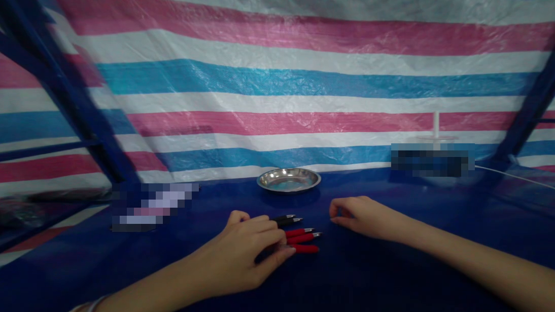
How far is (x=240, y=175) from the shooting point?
1.669 ft

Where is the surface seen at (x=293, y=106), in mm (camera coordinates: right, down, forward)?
(42, -171, 439)

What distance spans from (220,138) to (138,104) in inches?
8.17

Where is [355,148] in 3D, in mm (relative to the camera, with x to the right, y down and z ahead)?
(240, -31, 492)

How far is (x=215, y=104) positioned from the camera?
40.6 cm

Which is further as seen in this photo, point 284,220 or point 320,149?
point 320,149

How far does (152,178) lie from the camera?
507 mm

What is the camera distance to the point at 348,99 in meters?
0.44

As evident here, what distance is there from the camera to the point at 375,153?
0.51m

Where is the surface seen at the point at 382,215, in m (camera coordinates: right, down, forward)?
(0.121, 0.092, 0.175)

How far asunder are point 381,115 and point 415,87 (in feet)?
0.47

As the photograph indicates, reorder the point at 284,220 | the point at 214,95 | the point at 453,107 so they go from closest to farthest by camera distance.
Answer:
the point at 284,220 → the point at 214,95 → the point at 453,107

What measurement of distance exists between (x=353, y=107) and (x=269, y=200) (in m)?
0.40

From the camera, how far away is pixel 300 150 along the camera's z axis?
48.1 centimetres

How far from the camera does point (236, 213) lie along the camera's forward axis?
21.1 centimetres

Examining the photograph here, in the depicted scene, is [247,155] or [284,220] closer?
[284,220]

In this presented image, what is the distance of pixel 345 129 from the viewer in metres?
0.47

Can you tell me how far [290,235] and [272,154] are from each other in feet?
0.91

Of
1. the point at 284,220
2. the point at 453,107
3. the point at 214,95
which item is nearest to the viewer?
the point at 284,220

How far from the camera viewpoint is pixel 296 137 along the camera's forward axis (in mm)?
462

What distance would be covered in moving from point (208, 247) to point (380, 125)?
0.54 m

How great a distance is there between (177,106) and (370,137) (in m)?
0.54
